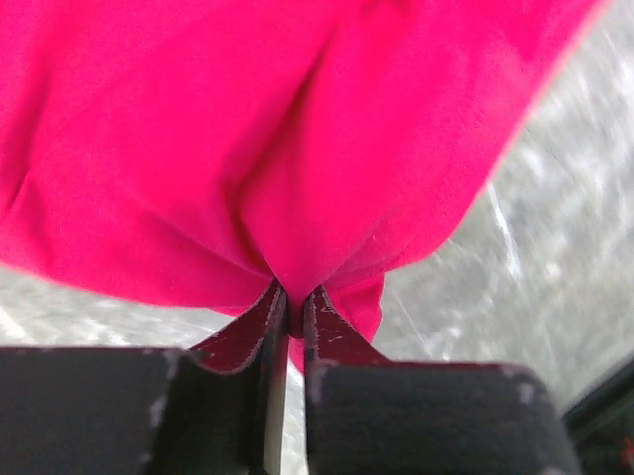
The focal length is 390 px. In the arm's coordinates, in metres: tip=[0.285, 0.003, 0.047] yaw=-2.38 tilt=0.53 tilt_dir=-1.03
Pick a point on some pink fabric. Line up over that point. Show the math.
Pink fabric: pixel (201, 148)
Where the gripper would land: (293, 246)
Error right in the picture: about -0.037 m
Error up in the picture: about 0.048 m
Picture right, in the arm's axes = (cos(yaw), sin(yaw)) = (cos(-2.38), sin(-2.38)) = (-0.724, -0.690)
Picture up, in the arm's axes = (-sin(yaw), cos(yaw)) = (0.690, -0.724)
Move = error right * picture right + error up * picture up = -0.037 * (-0.724, -0.690) + 0.048 * (0.690, -0.724) = (0.060, -0.009) m
Target = tip + move = (0.285, 0.003) + (0.060, -0.009) = (0.345, -0.006) m
Length of the move = sqrt(0.060^2 + (-0.009)^2) = 0.061 m
Lined up before moving (within 0.02 m)? 0.061 >= 0.02, so no
